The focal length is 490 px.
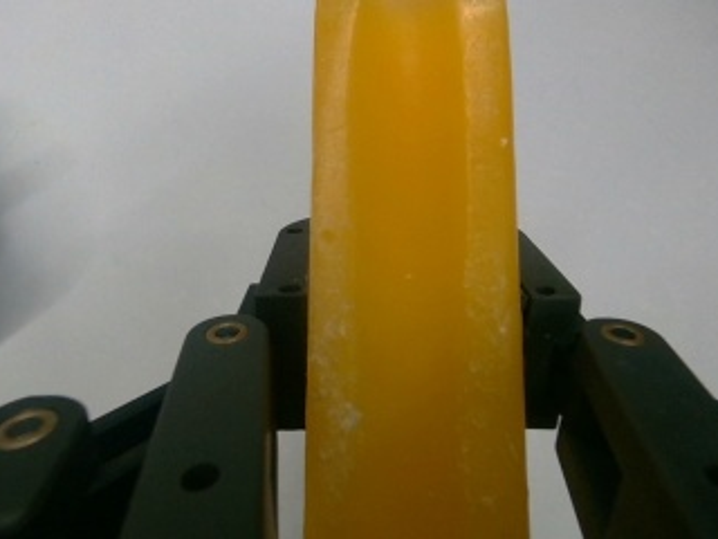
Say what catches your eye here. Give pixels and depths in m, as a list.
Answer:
- orange block (411,270): 0.074 m

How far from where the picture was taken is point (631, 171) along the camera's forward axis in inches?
9.69

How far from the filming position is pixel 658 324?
0.220 m

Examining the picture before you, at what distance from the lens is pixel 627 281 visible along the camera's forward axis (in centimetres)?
22.6

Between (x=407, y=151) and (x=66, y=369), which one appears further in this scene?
(x=66, y=369)

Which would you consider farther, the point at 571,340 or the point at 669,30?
the point at 669,30

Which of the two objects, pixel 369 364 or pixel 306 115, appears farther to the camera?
pixel 306 115

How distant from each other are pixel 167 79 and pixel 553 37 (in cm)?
21.1

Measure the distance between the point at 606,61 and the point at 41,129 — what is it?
0.296 metres

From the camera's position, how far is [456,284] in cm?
7.4

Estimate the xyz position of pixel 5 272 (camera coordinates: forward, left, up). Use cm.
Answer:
(20.8, 15.1, -0.1)

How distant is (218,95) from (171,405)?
0.216 m

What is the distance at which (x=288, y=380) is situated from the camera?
0.085m

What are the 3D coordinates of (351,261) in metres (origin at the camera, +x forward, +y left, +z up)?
(0.075, 0.001, 0.001)

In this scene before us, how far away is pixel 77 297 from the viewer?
0.679 feet

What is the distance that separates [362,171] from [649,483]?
0.055m

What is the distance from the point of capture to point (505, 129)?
3.10 inches

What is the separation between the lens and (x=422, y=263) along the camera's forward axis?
0.074 metres
